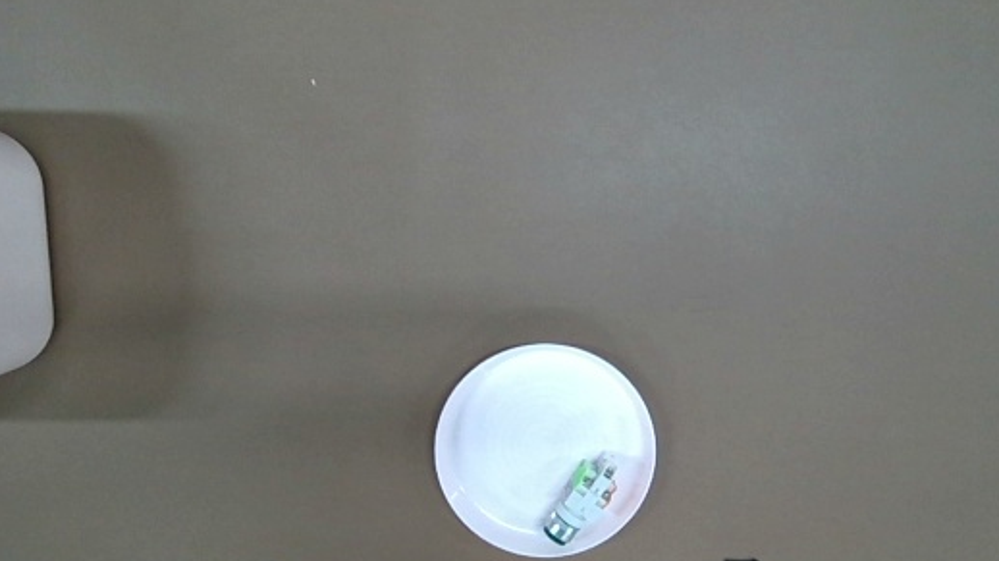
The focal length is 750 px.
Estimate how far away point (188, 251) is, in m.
0.616
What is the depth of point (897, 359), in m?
0.625
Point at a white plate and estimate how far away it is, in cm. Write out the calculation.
Location: (540, 407)
Edges: (436, 450), (654, 450)
Size in pixels = 654 − 436 = 218 px
Real size ≈ 18.3 cm
Depth = focal length × real size / size in pixels = 750 × 18.3 / 218 = 63.0 cm
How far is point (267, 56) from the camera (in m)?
0.596
